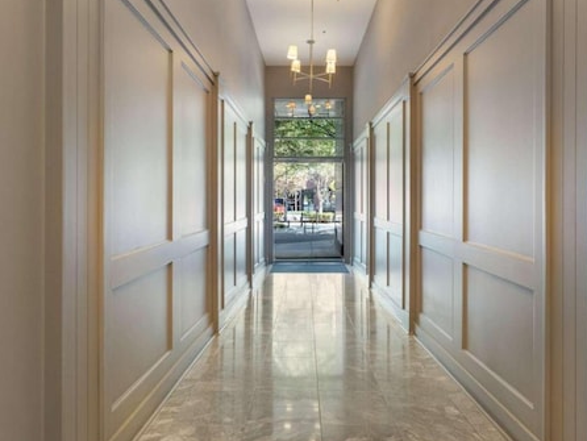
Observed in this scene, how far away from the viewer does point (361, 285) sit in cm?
784

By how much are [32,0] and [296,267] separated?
27.7ft

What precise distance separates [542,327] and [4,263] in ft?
7.20

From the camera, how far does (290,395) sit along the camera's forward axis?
3.23 metres

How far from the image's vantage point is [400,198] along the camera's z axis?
5447 millimetres

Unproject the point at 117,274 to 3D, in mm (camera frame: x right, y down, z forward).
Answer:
(-865, 264, 2413)

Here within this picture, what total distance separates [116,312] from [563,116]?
2.27 metres

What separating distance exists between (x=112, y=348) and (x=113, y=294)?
26 cm

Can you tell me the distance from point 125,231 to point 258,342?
2295 millimetres

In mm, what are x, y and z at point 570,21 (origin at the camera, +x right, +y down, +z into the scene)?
(1158, -830, 1942)

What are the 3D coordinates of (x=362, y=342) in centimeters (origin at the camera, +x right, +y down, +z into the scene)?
(65, 113, 449)

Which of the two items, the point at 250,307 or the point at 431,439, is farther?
the point at 250,307

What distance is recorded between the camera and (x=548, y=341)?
7.12 ft

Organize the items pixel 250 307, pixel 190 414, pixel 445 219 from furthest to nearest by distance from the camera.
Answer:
1. pixel 250 307
2. pixel 445 219
3. pixel 190 414

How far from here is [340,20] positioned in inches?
314

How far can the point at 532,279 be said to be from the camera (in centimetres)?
234

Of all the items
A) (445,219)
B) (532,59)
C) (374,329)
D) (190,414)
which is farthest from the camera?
(374,329)

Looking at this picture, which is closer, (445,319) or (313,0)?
(445,319)

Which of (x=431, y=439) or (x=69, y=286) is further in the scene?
(x=431, y=439)

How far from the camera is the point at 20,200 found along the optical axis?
5.37 ft

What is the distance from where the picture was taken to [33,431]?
5.74 ft

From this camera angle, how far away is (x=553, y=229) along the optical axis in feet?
6.94

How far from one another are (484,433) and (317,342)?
1.97 meters
